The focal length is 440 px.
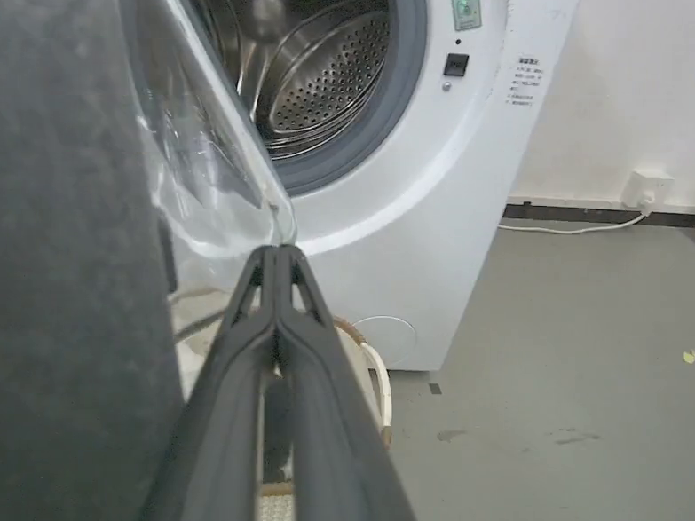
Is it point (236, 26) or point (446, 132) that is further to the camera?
point (236, 26)

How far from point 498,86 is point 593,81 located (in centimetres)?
72.7

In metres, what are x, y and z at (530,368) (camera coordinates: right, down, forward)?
(0.307, 0.183, 0.794)

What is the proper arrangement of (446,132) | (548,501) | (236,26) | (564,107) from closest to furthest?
1. (446,132)
2. (548,501)
3. (236,26)
4. (564,107)

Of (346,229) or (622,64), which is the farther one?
(622,64)

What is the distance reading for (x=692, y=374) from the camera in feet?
2.736

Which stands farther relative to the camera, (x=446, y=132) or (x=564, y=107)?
(x=564, y=107)

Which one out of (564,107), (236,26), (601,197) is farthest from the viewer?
(601,197)

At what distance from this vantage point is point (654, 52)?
99.3 cm

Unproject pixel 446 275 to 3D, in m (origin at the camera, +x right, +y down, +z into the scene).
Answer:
(0.126, 0.019, 0.592)

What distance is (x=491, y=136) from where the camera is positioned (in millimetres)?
480

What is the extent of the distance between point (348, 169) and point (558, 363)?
0.554 metres

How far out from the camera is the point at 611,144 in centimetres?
111.9

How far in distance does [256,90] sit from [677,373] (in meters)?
0.906

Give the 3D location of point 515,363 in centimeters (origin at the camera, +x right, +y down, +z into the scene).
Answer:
(28.4, 17.6, 79.9)

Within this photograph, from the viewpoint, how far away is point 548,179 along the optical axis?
45.55 inches

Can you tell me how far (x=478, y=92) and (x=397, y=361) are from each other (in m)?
0.405

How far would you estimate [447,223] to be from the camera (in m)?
0.542

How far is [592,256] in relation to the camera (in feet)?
3.643

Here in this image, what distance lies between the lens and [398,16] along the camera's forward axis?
16.16 inches

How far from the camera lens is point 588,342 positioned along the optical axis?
2.848ft

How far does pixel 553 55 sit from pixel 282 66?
1.574 feet

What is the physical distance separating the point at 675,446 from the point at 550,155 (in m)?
0.670
